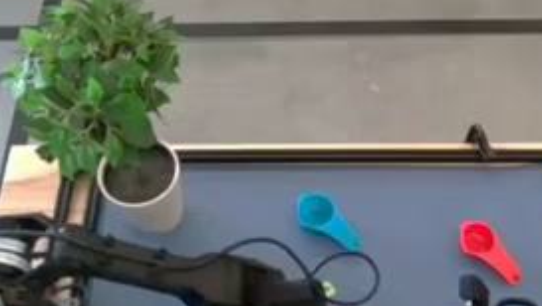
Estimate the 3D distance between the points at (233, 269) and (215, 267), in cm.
2.3
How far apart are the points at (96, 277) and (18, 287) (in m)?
0.079
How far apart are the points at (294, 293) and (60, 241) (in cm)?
28.2
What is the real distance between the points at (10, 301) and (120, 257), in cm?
18.4
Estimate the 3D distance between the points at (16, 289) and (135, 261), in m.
0.128
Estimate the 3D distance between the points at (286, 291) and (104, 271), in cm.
22.5
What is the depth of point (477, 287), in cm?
82.8
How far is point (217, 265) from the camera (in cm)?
76.6
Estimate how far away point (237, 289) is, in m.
0.766
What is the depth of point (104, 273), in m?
0.697
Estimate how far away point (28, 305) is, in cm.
79.5
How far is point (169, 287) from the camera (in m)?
0.731
